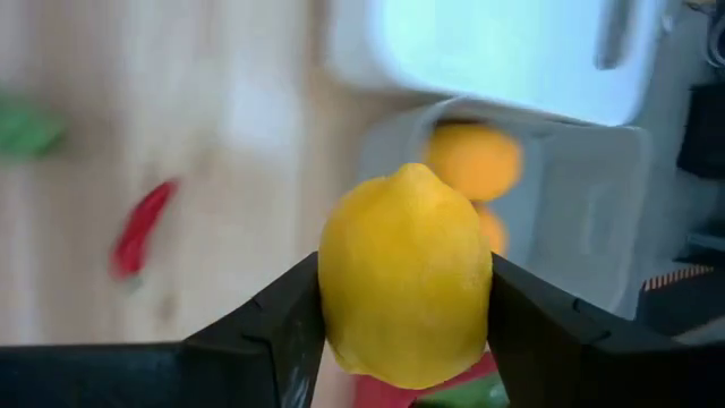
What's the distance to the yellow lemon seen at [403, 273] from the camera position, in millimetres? approx. 82 millimetres
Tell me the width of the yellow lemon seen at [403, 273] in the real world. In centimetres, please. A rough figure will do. approx. 4 centimetres
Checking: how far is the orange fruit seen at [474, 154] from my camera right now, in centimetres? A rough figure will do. approx. 23 centimetres
